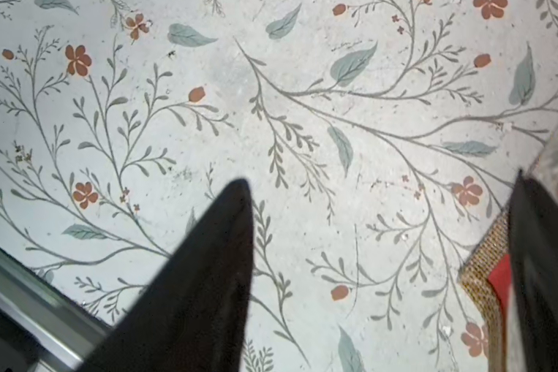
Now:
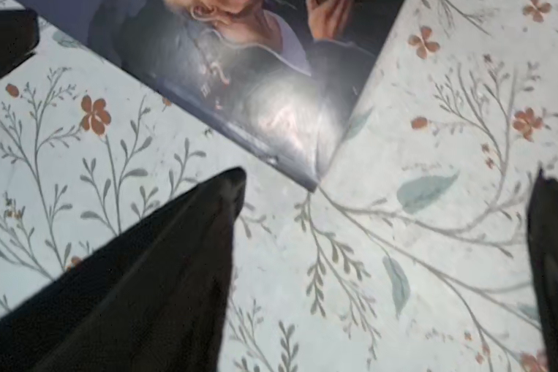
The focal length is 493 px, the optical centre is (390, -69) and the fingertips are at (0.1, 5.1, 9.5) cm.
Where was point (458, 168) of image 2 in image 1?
[376, 40]
